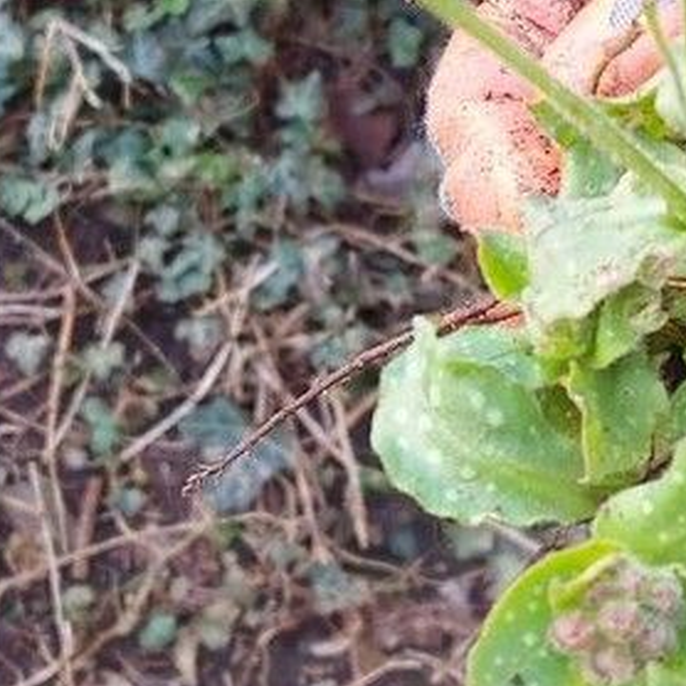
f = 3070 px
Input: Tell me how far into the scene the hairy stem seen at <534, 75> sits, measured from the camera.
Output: The depth is 495 mm.
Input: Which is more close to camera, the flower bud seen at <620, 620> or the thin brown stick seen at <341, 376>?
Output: It looks like the flower bud is nearer.
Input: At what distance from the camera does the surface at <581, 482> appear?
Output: That's 547 mm.
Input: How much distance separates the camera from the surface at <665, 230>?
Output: Close to 525 mm.
